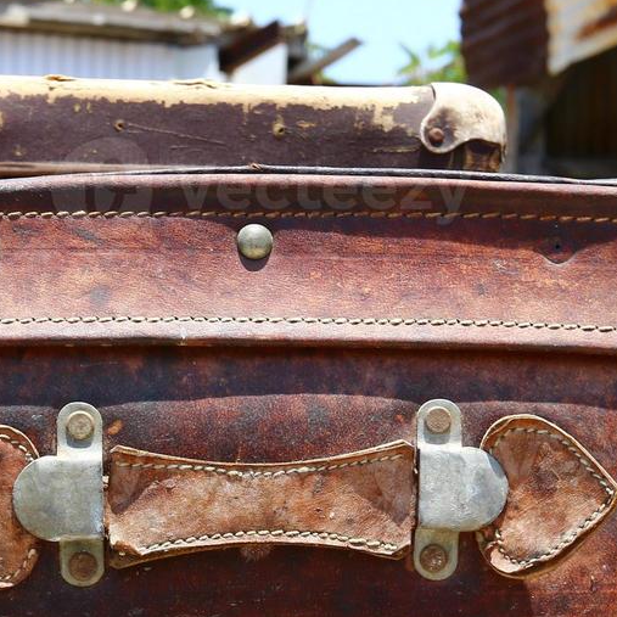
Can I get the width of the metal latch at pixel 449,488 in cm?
3.4
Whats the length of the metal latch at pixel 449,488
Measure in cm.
6.5
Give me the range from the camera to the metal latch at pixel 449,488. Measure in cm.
86.6
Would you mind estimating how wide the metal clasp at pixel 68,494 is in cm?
3.3
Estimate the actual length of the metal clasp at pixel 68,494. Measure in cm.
6.6
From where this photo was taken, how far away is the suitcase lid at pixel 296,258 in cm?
88.0
